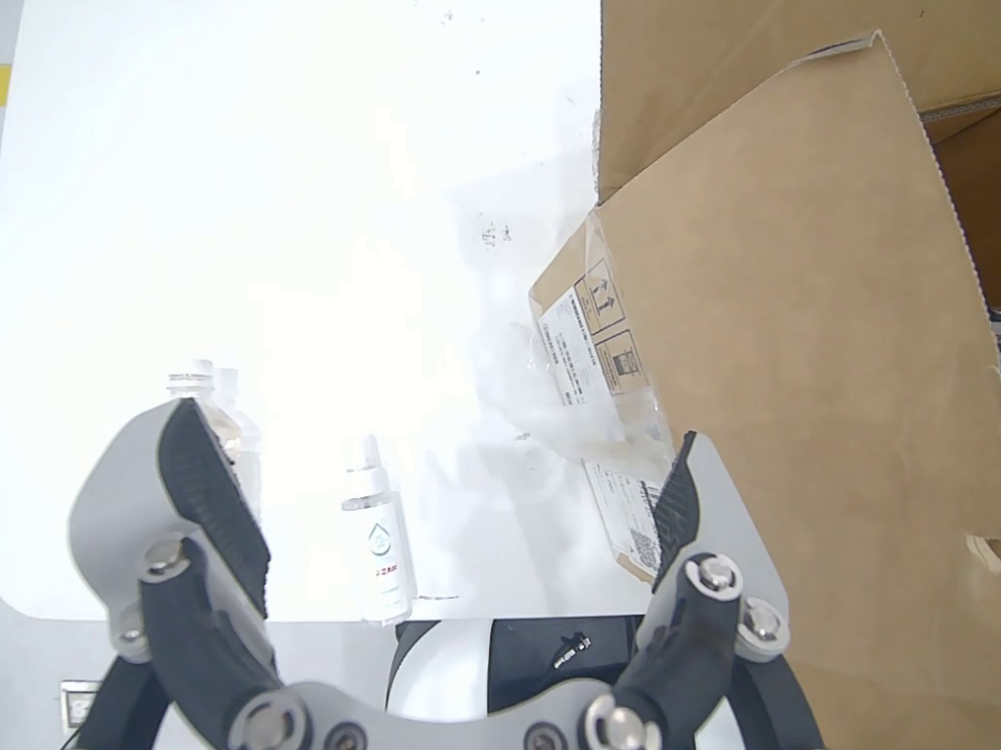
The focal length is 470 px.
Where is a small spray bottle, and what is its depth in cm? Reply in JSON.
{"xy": [375, 538], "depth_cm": 33.7}
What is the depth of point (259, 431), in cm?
37.4
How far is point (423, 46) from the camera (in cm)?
38.6
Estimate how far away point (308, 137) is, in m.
0.379
